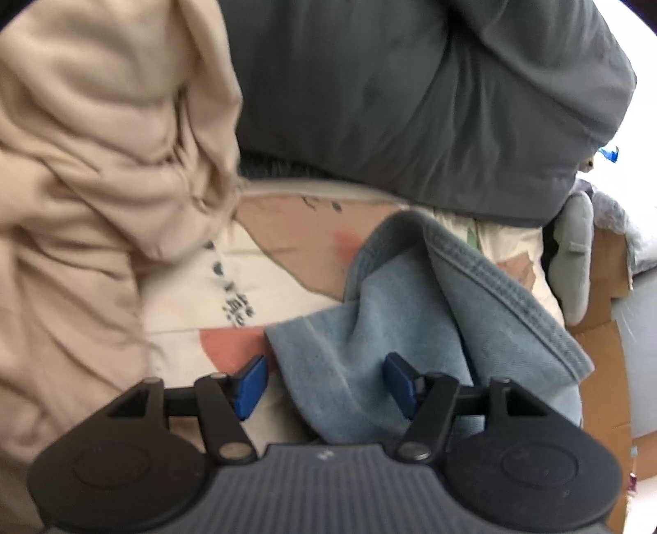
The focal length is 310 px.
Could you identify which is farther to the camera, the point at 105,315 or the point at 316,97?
the point at 316,97

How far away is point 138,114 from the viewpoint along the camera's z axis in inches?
3.16

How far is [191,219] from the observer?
0.432 ft

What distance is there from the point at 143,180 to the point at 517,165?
1.356 ft

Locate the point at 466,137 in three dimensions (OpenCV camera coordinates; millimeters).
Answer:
(144, -157, 276)

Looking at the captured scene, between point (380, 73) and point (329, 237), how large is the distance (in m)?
0.134

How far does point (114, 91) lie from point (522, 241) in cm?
56.1

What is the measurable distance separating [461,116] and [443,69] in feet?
0.196

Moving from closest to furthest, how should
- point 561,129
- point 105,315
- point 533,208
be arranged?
point 105,315
point 561,129
point 533,208

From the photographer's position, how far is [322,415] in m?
0.121

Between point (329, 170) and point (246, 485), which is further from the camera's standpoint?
point (329, 170)

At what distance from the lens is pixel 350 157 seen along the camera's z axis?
0.799 feet

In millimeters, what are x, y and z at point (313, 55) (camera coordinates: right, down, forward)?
(-11, -140, 147)

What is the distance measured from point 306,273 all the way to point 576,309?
1.929ft

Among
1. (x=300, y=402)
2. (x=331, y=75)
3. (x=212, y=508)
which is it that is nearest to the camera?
(x=212, y=508)

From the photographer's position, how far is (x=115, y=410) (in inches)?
2.80

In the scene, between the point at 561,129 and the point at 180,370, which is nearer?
the point at 180,370

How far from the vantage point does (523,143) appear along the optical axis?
294 millimetres

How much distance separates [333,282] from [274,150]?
0.111 meters

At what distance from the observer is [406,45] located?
0.169 meters

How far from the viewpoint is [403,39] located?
163mm

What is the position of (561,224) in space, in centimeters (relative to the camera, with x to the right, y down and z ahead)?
(45.7, -11.7, 47.0)

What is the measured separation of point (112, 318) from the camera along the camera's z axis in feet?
0.294
